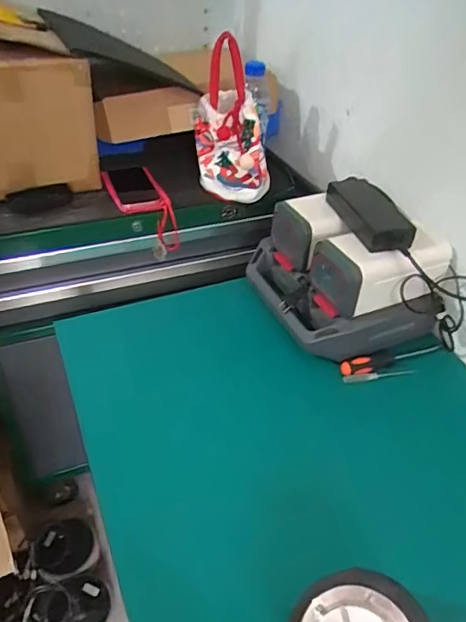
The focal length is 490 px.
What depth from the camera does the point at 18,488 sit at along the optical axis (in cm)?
109.2

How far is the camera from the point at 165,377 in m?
1.050

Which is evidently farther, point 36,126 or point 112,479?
point 112,479

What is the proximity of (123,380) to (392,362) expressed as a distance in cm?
53.9

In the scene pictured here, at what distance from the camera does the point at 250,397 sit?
1100 millimetres

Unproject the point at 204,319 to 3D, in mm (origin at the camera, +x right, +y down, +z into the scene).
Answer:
(-56, 18, 990)

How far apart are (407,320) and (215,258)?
39.9cm

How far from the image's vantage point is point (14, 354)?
36.89 inches

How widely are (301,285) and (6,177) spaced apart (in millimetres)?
576

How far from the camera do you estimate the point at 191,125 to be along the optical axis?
996 millimetres

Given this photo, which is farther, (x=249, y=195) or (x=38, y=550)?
(x=38, y=550)

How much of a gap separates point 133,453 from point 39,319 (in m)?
0.373

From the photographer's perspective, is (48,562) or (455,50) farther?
(48,562)

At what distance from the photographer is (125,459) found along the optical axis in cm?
109.9

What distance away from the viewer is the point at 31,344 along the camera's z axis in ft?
3.034

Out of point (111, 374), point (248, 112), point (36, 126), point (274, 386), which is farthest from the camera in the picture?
point (274, 386)

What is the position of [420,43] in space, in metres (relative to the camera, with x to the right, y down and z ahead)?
(0.313, -0.447, 0.824)

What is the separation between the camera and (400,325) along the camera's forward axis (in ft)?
2.612

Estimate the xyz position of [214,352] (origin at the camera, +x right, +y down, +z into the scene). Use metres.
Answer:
(-0.039, 0.087, 1.041)

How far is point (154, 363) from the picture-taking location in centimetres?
102.4

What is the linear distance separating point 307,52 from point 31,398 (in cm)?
91.7

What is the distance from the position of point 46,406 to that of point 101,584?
45.4cm

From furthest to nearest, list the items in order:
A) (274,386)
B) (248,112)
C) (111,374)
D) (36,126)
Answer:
(274,386), (111,374), (248,112), (36,126)
